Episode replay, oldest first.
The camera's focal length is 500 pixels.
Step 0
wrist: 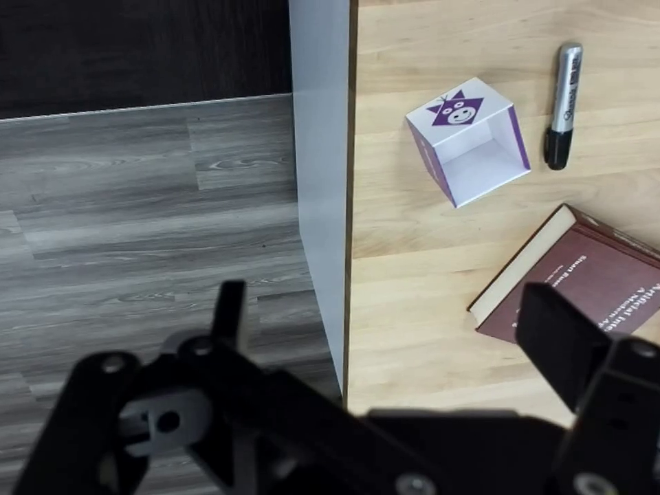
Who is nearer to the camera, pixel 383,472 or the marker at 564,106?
pixel 383,472
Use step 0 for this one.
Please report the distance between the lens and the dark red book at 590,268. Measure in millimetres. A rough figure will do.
684
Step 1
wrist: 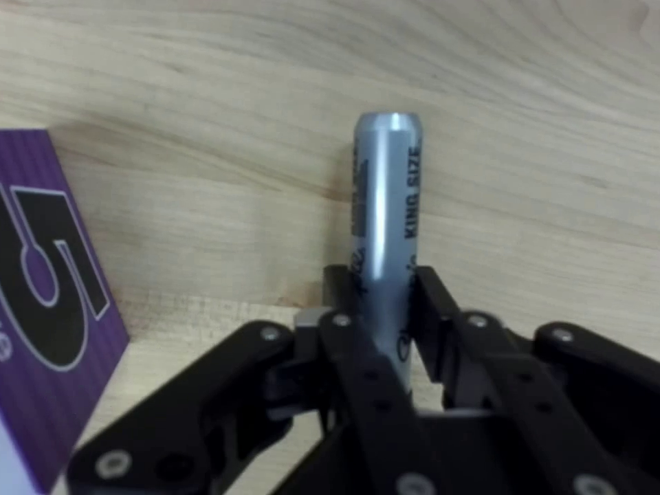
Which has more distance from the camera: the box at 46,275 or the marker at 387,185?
marker
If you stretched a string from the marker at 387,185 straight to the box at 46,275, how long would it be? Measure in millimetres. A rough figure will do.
98
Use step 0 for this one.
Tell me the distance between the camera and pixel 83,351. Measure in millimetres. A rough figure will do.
1838
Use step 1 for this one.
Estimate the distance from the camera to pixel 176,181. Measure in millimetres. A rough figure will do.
169
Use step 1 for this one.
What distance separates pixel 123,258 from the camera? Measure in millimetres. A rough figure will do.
172
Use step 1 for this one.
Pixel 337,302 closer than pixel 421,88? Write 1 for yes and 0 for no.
1
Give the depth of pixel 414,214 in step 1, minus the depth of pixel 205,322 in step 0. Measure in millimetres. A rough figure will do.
-1701
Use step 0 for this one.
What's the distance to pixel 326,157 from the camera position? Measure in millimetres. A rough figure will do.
752
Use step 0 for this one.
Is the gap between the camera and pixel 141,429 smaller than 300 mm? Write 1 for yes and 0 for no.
1
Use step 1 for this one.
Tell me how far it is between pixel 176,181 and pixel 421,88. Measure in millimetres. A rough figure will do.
90
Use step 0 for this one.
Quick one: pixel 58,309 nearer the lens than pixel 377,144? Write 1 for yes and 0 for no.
0
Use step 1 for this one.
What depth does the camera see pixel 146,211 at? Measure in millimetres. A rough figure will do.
170
